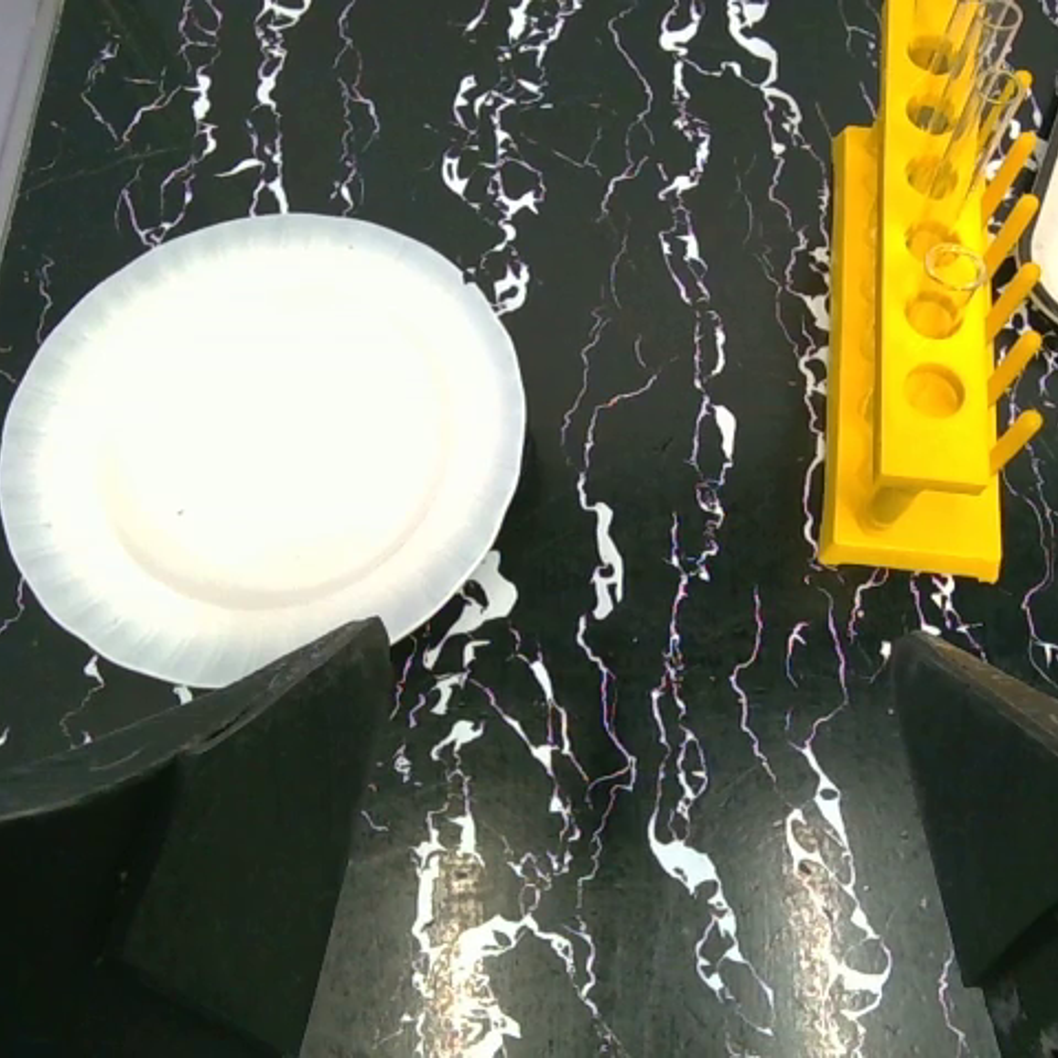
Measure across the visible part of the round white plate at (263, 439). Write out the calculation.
Physical size ≈ 20.7 cm
Edges: (2, 513), (518, 374)
Apparent size = sqrt((518 - 2)^2 + (513 - 374)^2) = 534 px
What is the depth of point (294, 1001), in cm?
11.0
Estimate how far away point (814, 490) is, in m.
0.389
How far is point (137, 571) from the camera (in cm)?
33.6
